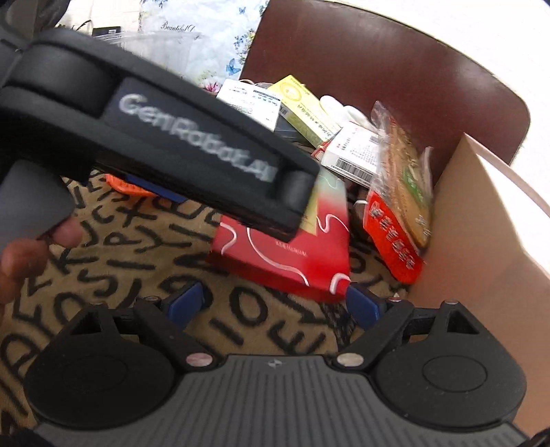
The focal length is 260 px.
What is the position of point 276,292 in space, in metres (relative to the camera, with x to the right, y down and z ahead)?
(-0.002, 0.041, 0.176)

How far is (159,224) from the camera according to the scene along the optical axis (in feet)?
0.619

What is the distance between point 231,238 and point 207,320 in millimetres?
56

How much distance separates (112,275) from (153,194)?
3.46 inches

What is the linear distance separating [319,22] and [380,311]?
36.9cm

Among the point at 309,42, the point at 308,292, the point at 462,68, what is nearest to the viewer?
the point at 308,292

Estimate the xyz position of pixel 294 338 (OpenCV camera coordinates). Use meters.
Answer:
(0.010, 0.067, 0.155)

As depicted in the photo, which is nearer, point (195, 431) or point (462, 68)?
point (195, 431)

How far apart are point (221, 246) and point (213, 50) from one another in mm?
398

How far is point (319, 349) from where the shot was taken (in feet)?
0.500

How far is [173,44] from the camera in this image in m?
0.385

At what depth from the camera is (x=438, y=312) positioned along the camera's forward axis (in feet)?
0.267

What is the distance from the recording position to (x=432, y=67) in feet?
0.749

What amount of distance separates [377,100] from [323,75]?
0.083 meters

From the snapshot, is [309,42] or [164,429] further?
[309,42]

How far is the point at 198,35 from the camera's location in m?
0.359

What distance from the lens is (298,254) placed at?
17.8cm

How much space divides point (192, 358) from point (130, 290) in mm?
111

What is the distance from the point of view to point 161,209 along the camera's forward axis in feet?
0.656

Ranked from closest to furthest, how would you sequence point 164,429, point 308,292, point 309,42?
point 164,429, point 308,292, point 309,42

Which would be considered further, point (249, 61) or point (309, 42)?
point (249, 61)

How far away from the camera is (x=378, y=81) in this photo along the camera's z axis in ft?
0.904

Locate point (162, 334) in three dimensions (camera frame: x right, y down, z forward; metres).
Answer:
(-0.035, 0.030, 0.068)
